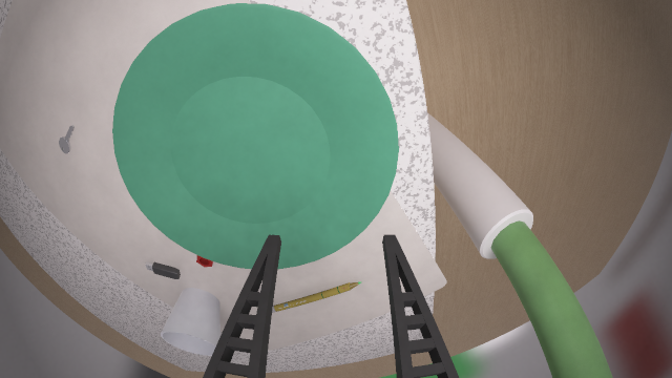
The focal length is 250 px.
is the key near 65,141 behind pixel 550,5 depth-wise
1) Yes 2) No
2

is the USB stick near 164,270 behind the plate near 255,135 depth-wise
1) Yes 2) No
1

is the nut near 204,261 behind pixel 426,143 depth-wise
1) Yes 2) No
1

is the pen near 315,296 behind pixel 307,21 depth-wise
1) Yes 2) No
1

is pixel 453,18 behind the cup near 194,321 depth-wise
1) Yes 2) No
1

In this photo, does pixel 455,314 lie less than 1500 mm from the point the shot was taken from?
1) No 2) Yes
1

